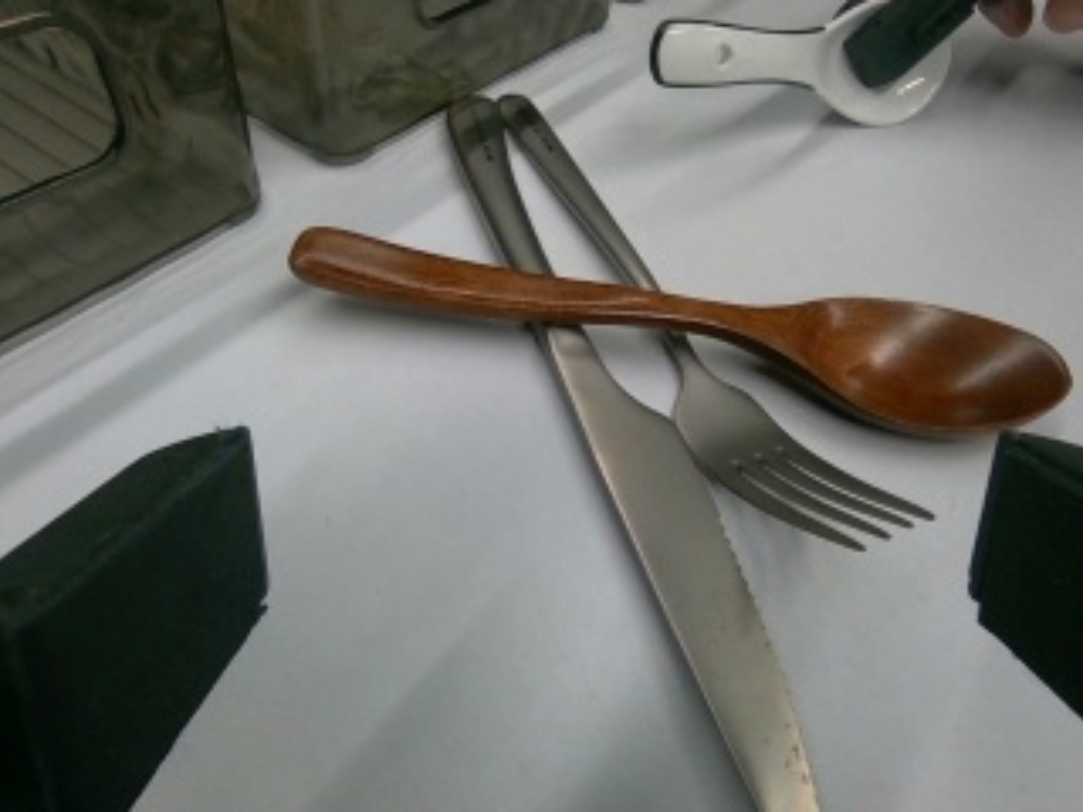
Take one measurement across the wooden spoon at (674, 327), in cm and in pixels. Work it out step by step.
Actual span ≈ 18.1 cm
Endpoints: (294, 264), (1065, 393)
Apparent span = √((1065 − 294)² + (393 − 264)²) = 782 px
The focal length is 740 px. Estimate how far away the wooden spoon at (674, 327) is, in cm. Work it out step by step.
Distance from the camera = focal length × actual span ÷ apparent span = 740 × 18.1 ÷ 782 = 17.1 cm
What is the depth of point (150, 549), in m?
0.07
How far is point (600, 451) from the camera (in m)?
0.16
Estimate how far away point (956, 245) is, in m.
0.23
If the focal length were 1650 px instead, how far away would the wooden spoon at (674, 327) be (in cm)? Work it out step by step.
Distance from the camera = focal length × actual span ÷ apparent span = 1650 × 18.1 ÷ 782 = 38.2 cm
